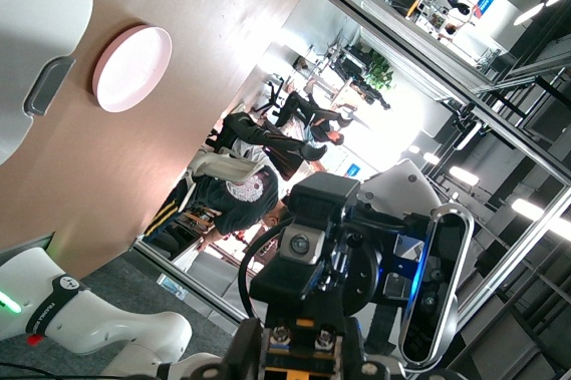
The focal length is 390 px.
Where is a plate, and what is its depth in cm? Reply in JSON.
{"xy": [132, 65], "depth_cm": 73.3}
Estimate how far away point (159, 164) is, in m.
1.208
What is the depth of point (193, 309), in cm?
157.1
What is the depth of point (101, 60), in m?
0.653
